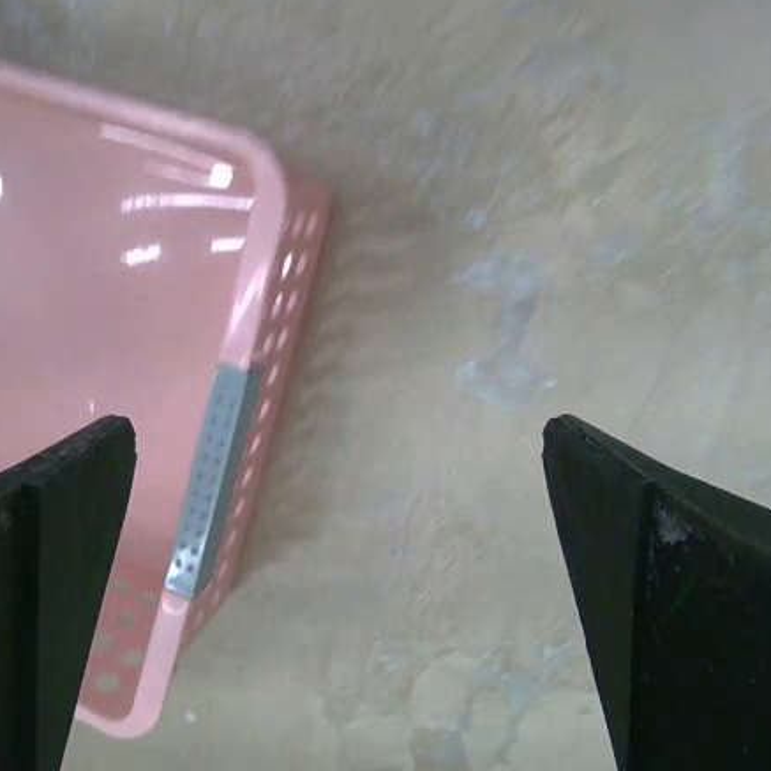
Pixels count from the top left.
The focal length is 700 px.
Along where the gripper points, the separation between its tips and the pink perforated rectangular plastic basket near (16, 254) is 159mm.
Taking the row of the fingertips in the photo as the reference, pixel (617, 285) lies above it.
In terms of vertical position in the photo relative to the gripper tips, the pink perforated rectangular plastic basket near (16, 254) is further up.
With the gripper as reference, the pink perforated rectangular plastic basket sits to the left.
